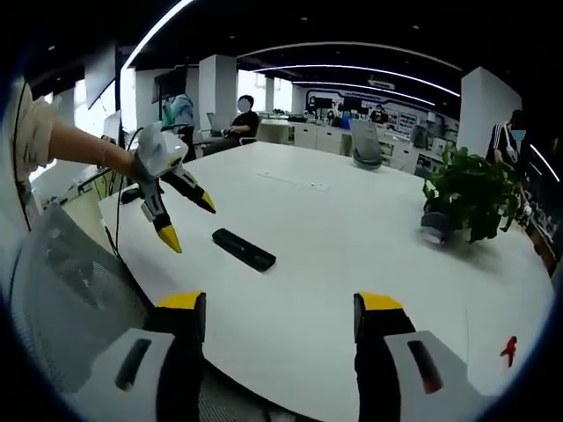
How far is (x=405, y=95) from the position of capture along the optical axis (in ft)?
11.735

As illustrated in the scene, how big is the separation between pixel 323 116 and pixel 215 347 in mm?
5462

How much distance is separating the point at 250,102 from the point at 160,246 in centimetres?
249.8

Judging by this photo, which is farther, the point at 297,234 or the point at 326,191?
the point at 326,191

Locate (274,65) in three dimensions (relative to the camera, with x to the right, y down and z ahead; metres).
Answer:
(-0.173, -4.069, 4.005)

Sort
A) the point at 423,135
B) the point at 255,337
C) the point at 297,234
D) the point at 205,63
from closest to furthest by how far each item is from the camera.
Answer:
the point at 255,337
the point at 297,234
the point at 423,135
the point at 205,63

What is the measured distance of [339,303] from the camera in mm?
262

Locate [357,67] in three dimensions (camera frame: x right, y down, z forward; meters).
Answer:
(1.902, -3.535, 3.232)

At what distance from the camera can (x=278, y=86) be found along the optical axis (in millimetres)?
5128

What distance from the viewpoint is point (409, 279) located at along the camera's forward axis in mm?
291

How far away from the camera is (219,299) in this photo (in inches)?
10.40

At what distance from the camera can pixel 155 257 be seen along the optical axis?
1.066ft

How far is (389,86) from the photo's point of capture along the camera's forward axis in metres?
3.668

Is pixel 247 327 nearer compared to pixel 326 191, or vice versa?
pixel 247 327

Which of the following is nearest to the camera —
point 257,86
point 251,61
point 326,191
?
point 326,191

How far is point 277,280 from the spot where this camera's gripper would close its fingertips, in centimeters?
19.1

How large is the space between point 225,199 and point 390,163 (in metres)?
2.415

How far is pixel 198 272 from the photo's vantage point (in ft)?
1.011

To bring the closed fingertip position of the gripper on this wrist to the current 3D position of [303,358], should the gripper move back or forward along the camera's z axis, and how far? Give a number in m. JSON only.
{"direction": "forward", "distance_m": 0.059}

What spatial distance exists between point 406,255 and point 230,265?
39.1cm

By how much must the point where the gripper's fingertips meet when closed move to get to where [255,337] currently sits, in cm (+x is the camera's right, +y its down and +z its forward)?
(-4.6, 12.1, 8.6)

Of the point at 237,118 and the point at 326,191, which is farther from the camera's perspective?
the point at 237,118

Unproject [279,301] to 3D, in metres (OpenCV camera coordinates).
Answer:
(-0.001, 0.143, 0.269)

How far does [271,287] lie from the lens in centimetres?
29.1

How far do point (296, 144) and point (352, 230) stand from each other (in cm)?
263.8

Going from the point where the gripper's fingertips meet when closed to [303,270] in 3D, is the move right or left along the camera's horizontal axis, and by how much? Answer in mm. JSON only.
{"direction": "right", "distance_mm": 31}

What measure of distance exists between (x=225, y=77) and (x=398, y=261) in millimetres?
4434
